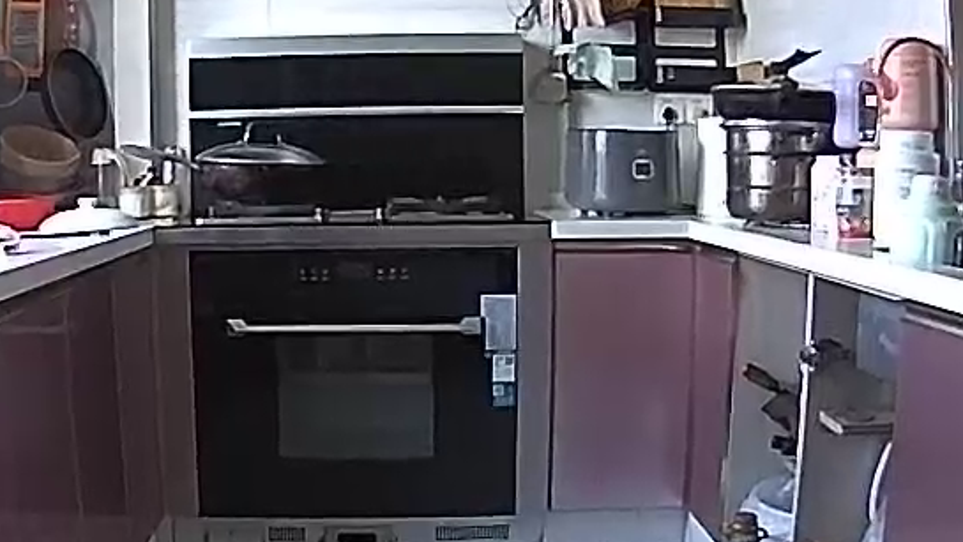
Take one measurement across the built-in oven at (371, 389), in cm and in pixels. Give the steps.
Physical size ≈ 82.0 cm
Edge pixels: (191, 389), (546, 389)
Size in the image = 546 - 191 = 355 px
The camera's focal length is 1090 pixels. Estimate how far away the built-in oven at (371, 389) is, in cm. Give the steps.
Depth = focal length · physical size / size in the image = 1090 · 82.0 / 355 = 251.8 cm
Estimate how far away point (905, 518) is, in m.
1.36
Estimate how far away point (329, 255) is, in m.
2.47
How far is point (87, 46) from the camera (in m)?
2.93
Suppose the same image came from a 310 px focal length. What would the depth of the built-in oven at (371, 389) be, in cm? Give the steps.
Depth = focal length · physical size / size in the image = 310 · 82.0 / 355 = 71.6 cm
